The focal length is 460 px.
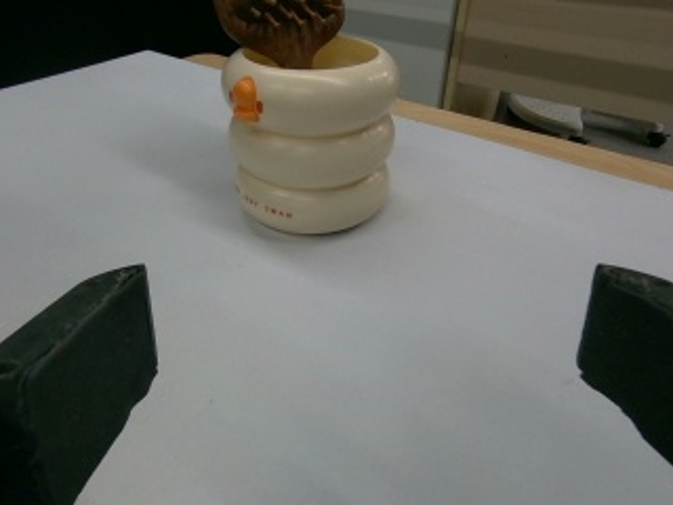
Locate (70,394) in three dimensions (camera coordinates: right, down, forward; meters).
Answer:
(-0.038, 0.020, 0.063)

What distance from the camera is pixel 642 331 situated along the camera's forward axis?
3.04 inches

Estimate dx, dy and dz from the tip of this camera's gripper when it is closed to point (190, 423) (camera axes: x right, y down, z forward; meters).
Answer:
(-0.065, 0.061, 0.071)

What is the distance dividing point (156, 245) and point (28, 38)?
33.85 inches

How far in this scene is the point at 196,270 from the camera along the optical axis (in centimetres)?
25.8

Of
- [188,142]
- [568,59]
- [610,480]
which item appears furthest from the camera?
[568,59]

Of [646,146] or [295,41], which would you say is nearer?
[295,41]

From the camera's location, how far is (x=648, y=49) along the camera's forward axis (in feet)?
3.746

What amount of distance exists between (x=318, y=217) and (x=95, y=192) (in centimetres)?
17.1

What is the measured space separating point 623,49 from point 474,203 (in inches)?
45.75

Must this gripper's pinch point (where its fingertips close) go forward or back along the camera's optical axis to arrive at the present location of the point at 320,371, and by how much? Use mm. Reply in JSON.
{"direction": "forward", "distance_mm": 94}

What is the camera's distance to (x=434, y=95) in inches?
59.01

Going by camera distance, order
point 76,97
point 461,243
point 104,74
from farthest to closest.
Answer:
point 104,74
point 76,97
point 461,243

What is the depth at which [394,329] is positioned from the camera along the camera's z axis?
0.228 m

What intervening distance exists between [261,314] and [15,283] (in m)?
0.140

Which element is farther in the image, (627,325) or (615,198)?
(615,198)

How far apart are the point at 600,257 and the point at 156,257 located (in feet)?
0.870

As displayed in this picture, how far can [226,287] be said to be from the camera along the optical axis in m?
0.248

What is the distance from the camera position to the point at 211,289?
0.246m

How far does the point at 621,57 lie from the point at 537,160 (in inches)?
42.28

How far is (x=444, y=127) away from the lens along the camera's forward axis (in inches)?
18.16

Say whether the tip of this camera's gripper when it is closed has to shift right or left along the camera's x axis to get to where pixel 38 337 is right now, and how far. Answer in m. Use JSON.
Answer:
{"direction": "left", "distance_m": 0.048}

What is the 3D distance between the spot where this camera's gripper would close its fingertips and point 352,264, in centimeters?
15.4

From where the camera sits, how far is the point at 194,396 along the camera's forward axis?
0.193m

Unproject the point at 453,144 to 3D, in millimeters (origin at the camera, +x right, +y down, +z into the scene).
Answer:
(101, -94, 399)

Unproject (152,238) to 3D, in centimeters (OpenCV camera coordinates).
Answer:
(-11.5, -0.9, 28.1)

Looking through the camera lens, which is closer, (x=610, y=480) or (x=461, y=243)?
(x=610, y=480)
